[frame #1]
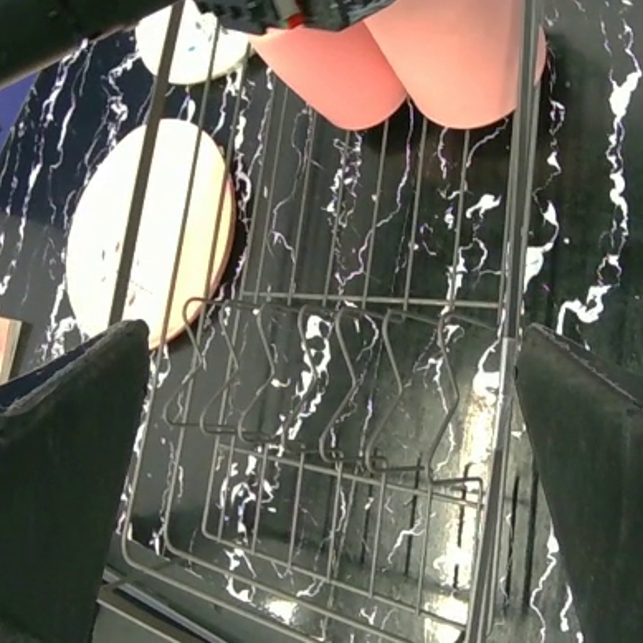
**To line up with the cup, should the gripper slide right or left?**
Right

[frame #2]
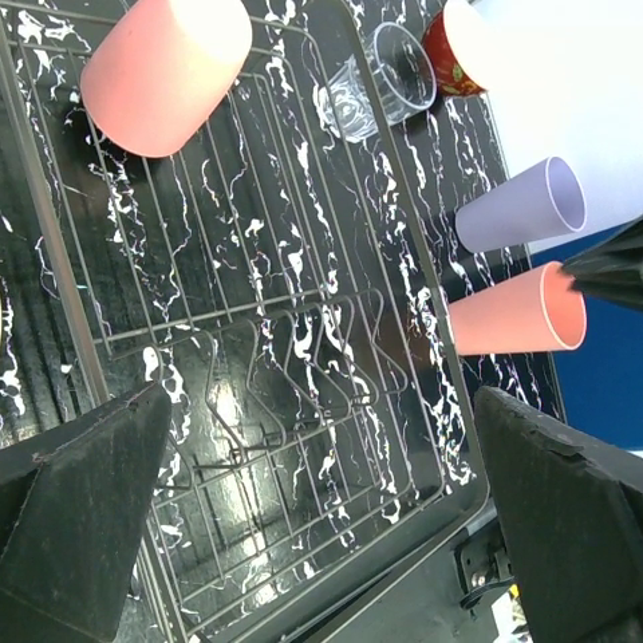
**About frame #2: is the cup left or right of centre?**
Left

